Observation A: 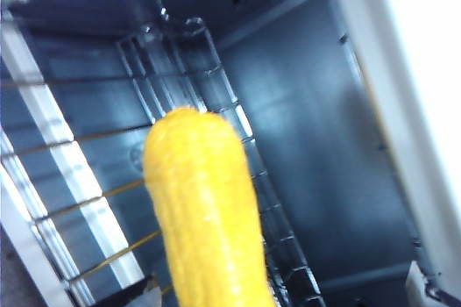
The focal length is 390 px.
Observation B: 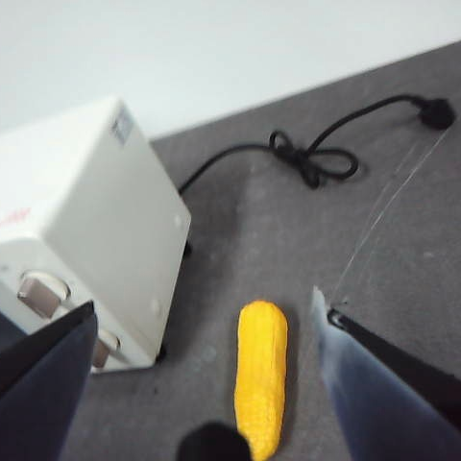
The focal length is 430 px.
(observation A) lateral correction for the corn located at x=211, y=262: left
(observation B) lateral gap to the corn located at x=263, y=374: 43 millimetres right
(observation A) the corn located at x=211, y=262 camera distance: 132 millimetres
